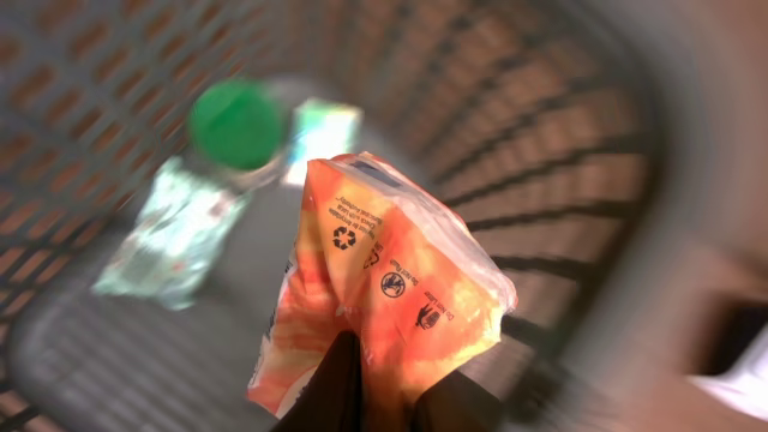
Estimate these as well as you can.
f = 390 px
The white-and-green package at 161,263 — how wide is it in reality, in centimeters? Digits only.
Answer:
6.8
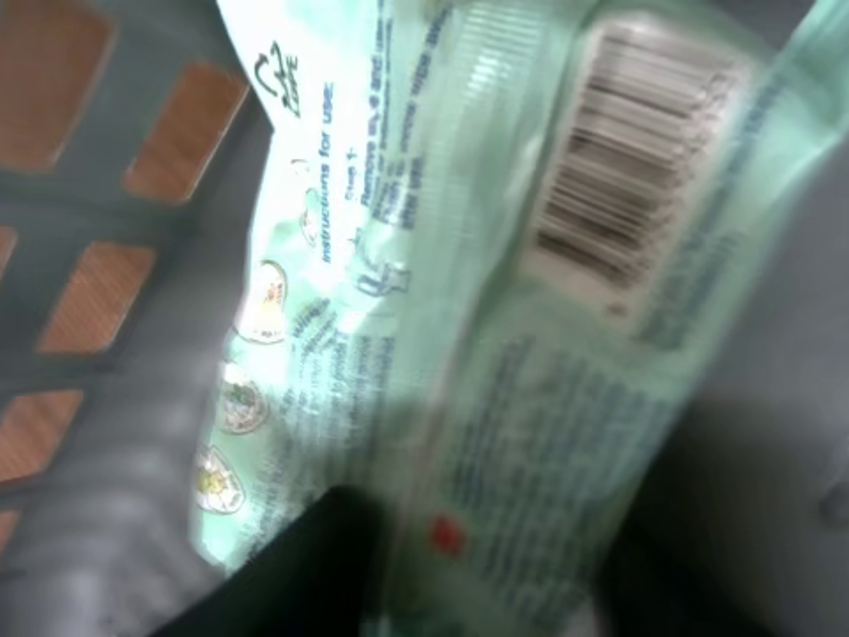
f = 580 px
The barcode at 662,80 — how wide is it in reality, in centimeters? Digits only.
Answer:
1.7
